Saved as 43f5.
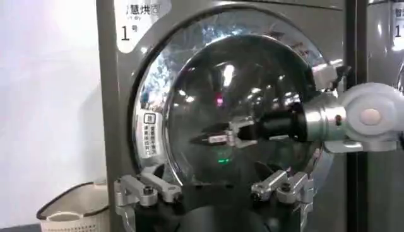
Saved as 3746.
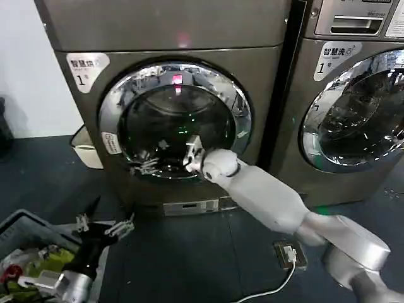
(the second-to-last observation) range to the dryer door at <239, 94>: 53.5 cm
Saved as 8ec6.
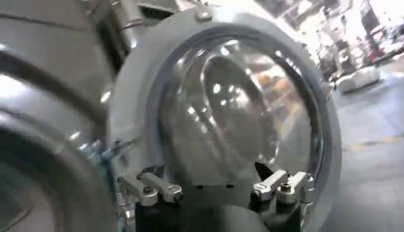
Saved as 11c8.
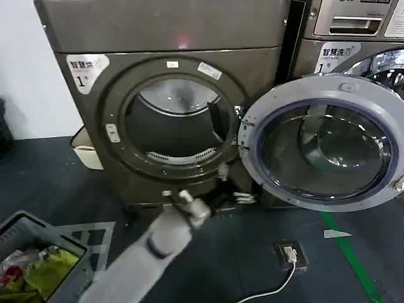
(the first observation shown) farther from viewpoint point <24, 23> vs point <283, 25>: Point <24, 23>
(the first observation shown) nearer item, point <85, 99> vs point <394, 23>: Point <394, 23>
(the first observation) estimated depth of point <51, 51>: 117.4 cm
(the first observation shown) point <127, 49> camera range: 46.4 cm
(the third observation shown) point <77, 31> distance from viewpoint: 41.5 cm
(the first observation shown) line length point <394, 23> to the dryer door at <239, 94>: 48.6 cm
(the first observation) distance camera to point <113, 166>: 48.3 cm
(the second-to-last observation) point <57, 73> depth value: 34.7 cm
